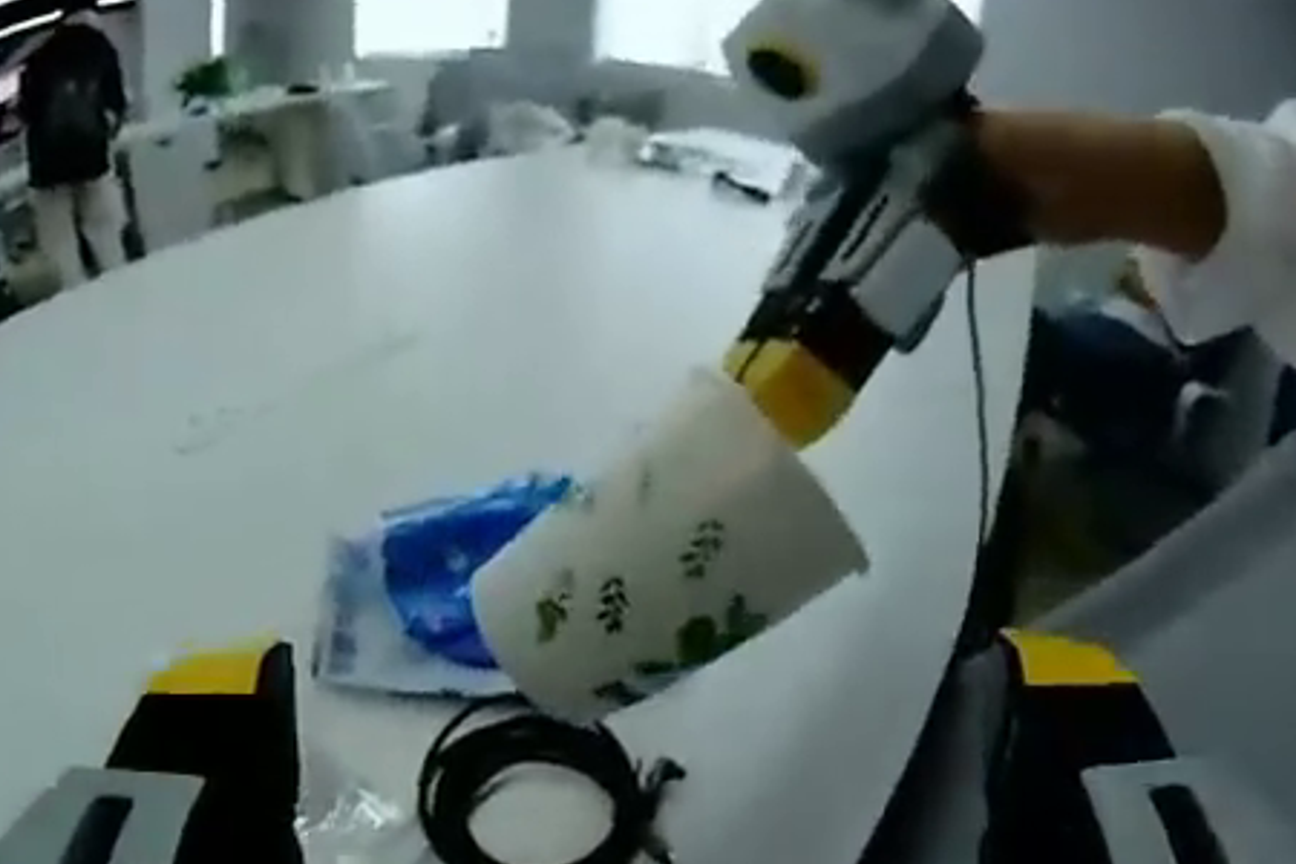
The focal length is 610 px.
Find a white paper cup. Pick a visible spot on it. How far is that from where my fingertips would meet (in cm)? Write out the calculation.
Where the fingertips would meet: at (610, 625), depth ≈ 12.4 cm
White paper cup: at (707, 537), depth ≈ 12.3 cm
Ahead = object depth - fingertip depth = 12.3 - 12.4 = -0.1 cm
Right of the fingertips ≈ 2.0 cm
Down from the fingertips ≈ -2.0 cm
Total distance = √(ahead² + right² + down²) = √((-0.1)² + 2.0² + (-2.0)²) = 2.8 cm
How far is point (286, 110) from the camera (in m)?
3.108
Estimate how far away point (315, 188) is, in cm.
325.0
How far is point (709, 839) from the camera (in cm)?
24.2
